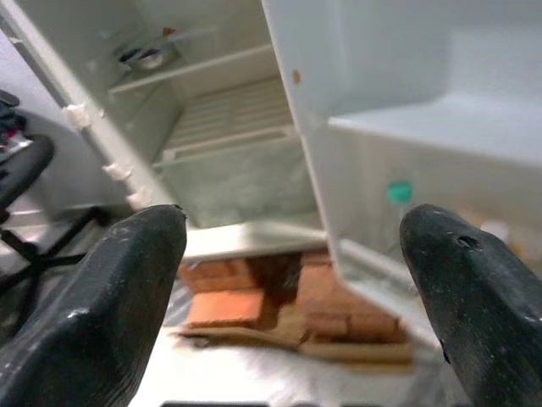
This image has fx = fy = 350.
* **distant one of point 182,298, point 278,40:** Point 182,298.
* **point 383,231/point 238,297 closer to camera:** Point 383,231.
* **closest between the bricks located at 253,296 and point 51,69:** Point 51,69.
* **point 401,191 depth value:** 16 in.
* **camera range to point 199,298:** 37 in.
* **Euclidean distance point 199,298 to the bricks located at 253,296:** 6 in.
